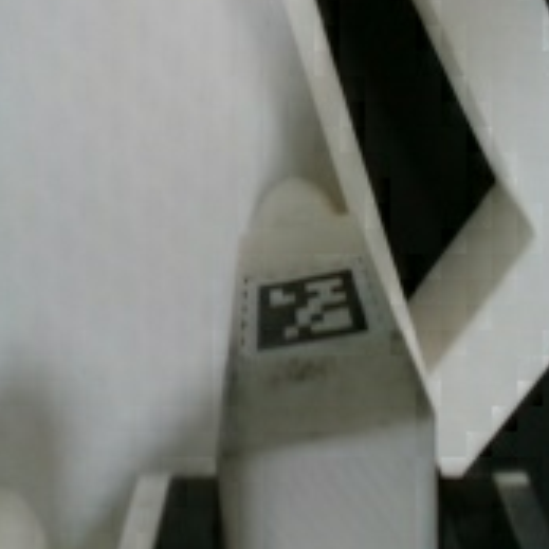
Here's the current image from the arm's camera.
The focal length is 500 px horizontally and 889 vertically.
Which is closest to the camera between the surface at (341, 477) and the surface at (122, 337)? -> surface at (341, 477)
please estimate depth for the surface at (172, 236)
Use inches. -> 5.2
distance from camera to the surface at (271, 144), in inches? -> 5.0
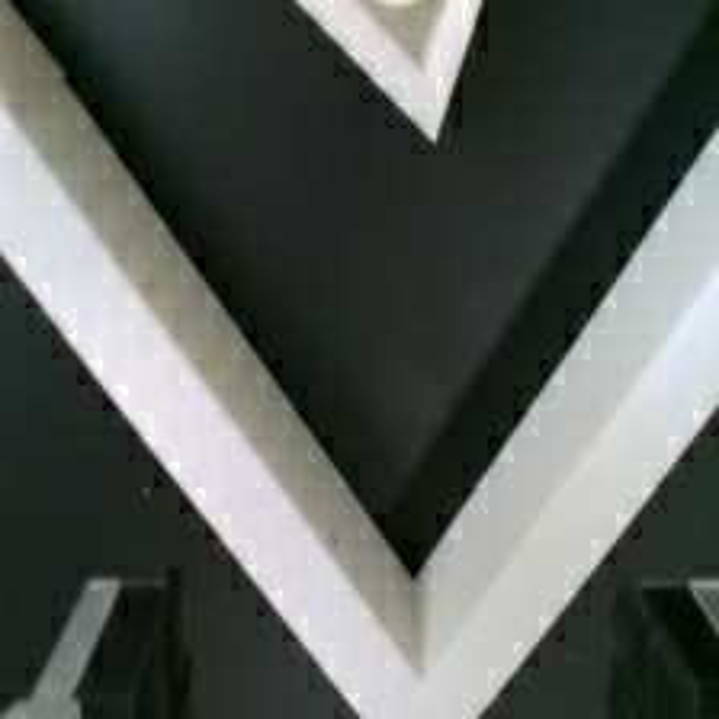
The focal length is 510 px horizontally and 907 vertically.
Which is closest to the camera between the tabletop at (386, 213) and the surface at (682, 537)? -> tabletop at (386, 213)
please estimate depth for the surface at (415, 316)
Use inches. -> 6.6
distance from camera to the surface at (75, 36), in inches? -> 5.9
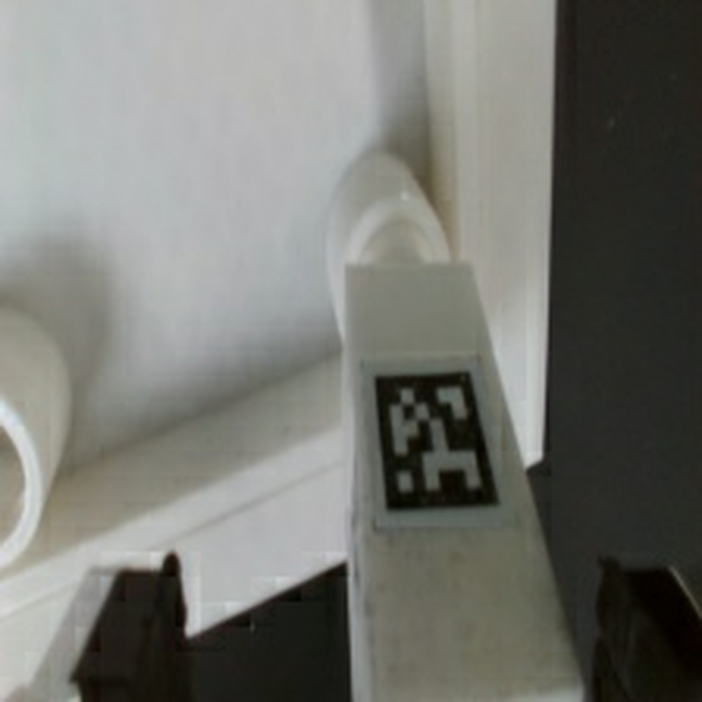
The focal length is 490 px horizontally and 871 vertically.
Which is closest to the camera between the tagged leg at (434, 440) and the round fitting at (26, 408)? -> tagged leg
please estimate depth for the tabletop at (189, 189)
Use inches. -> 5.8
distance from camera to the surface at (343, 446), in inches? -> 5.9
